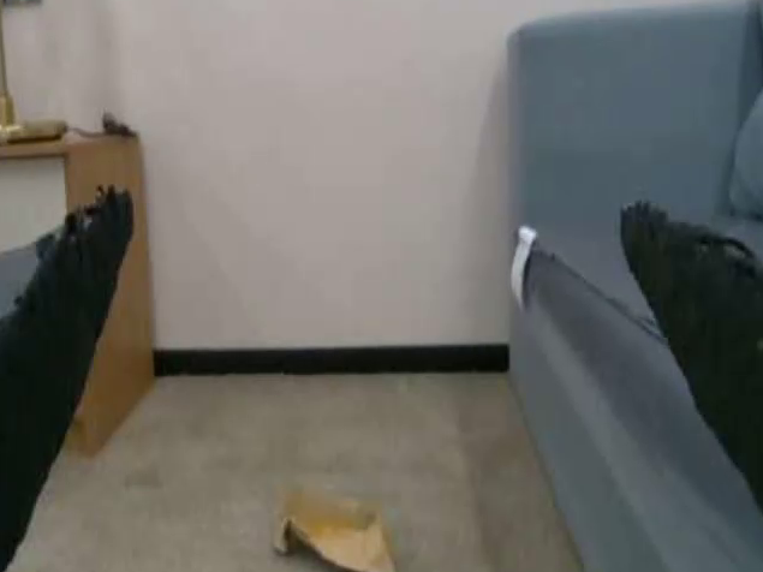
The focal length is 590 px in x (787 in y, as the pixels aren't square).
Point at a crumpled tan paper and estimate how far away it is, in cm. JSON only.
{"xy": [334, 534], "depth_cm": 80.1}
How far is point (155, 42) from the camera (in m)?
1.33
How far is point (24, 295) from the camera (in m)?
0.08
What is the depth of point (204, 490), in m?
0.98
